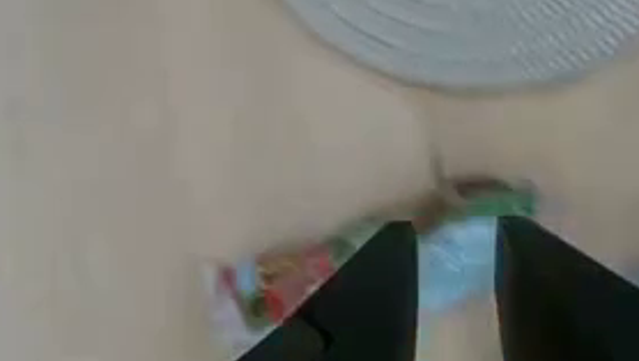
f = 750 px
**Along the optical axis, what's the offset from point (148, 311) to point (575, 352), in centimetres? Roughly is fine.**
-23

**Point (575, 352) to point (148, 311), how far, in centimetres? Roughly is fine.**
25

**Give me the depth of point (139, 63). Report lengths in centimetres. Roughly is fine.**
30

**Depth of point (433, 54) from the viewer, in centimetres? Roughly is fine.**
28

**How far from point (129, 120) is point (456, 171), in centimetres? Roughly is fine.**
13

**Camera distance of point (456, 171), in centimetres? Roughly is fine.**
28

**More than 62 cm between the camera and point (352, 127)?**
No.

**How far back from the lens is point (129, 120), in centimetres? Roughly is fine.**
30

